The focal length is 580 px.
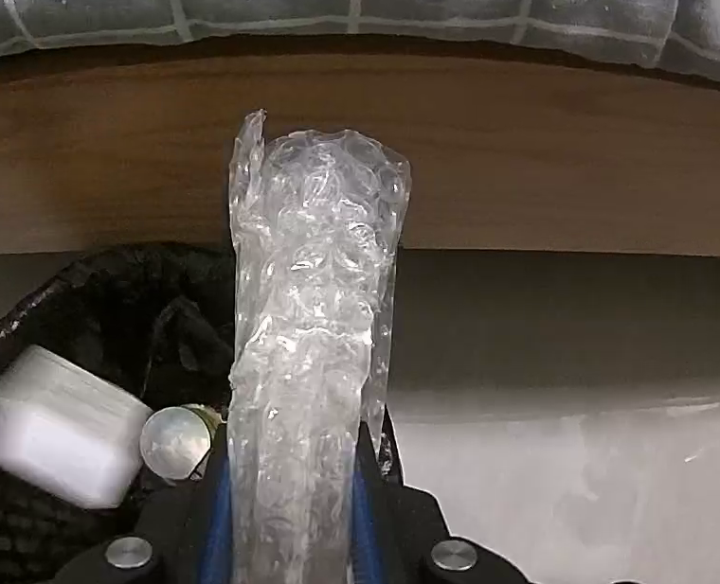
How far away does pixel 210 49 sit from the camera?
184 mm

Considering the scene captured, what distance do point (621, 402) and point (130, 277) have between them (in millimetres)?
494

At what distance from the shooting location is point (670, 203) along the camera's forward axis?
11.59 inches

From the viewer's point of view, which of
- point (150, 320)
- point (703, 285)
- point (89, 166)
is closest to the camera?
point (89, 166)

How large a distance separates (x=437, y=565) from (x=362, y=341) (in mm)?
60

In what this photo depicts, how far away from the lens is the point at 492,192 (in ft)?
0.94

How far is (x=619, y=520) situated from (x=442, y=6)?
550mm

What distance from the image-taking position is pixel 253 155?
0.490 ft

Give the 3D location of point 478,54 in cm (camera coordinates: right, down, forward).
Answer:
(4.3, -8.3, 19.0)

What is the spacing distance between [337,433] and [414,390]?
0.46m

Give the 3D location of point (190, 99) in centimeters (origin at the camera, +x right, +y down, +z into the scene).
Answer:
(-6.4, -7.4, 20.9)

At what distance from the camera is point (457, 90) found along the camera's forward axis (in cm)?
21.2

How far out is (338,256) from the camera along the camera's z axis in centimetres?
13.8

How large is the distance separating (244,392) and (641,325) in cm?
58.5

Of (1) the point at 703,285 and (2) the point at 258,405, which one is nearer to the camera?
(2) the point at 258,405

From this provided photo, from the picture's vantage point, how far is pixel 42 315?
0.33 meters

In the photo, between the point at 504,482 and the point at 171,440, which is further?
the point at 504,482

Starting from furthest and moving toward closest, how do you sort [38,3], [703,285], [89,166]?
[703,285], [89,166], [38,3]

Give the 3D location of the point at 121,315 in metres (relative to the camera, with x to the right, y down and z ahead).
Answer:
(-0.157, 0.016, 0.364)

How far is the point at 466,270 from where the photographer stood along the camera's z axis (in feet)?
2.00

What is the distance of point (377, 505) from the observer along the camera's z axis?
92mm

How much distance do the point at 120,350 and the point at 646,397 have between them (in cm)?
51.9

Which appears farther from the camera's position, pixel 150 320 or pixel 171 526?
pixel 150 320
